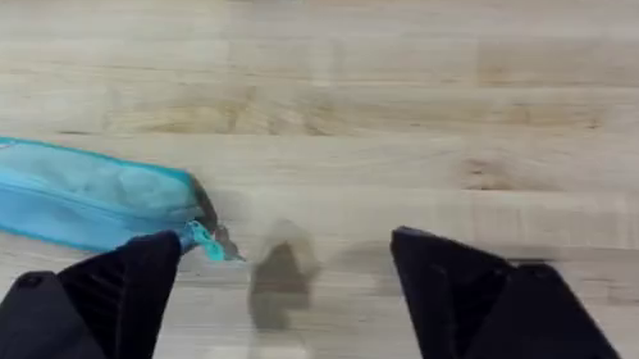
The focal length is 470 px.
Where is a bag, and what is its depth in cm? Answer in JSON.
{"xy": [78, 199], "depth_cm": 32.2}
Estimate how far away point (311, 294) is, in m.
0.392
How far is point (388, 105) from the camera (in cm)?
41.1
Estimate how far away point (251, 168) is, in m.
0.413
